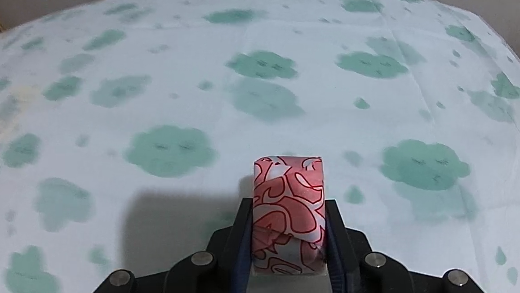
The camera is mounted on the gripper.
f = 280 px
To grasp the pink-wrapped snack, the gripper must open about three centimetres.
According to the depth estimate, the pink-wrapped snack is eleven centimetres from the camera.
